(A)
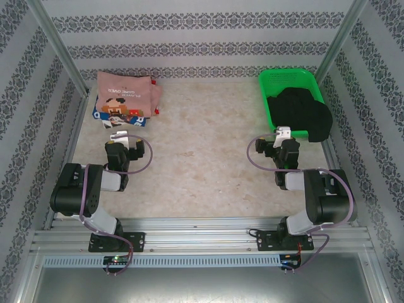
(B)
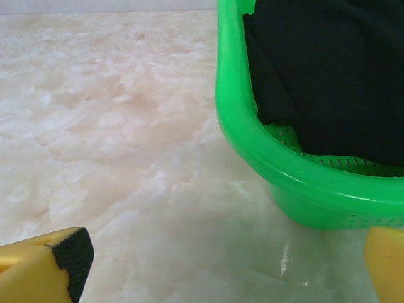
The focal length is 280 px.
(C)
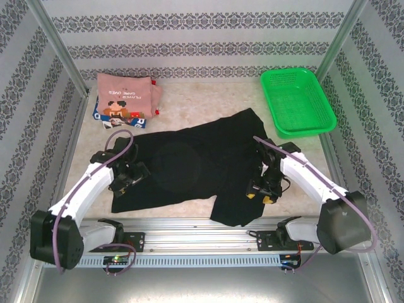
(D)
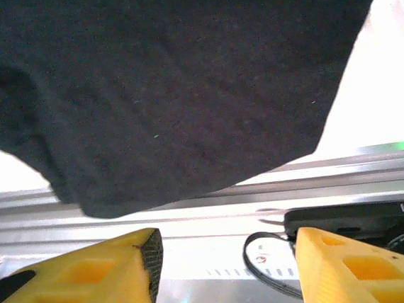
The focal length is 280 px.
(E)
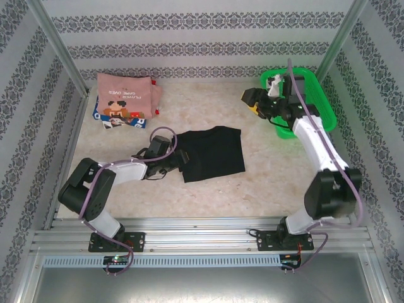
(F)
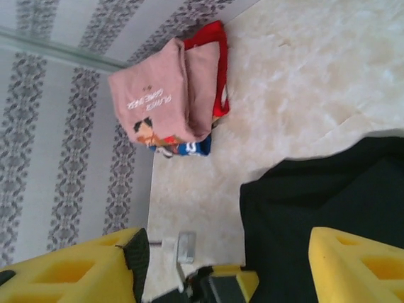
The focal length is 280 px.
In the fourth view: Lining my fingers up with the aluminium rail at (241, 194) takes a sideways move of 1.0 cm right.
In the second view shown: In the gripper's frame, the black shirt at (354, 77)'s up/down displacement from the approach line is 3.0 cm up.
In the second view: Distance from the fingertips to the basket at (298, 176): 3.2 cm.
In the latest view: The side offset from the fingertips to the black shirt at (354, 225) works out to 14.4 cm right.
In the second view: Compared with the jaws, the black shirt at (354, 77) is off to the right.
